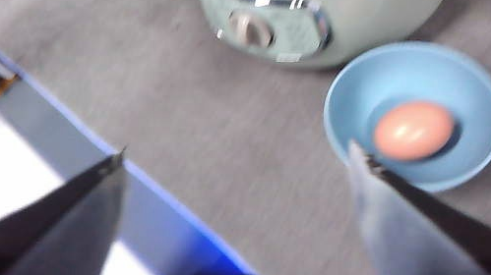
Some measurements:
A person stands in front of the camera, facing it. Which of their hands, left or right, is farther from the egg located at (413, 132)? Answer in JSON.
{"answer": "right"}
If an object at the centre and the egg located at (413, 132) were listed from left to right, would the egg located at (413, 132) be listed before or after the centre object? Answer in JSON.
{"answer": "after"}
